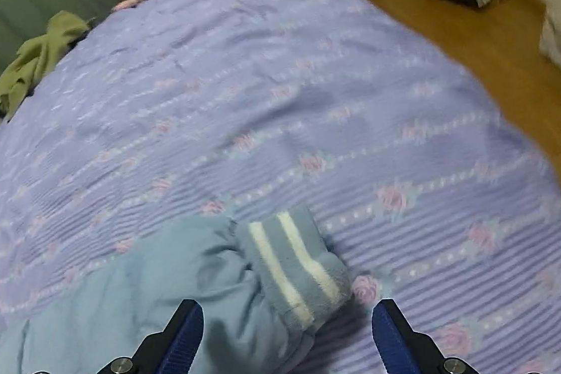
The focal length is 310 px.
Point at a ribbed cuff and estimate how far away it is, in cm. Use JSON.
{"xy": [303, 280], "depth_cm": 14.0}
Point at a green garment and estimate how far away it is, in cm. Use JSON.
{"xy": [44, 60], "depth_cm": 72.0}
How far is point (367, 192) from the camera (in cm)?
20.6
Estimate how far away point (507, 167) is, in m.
0.19
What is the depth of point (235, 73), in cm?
31.9
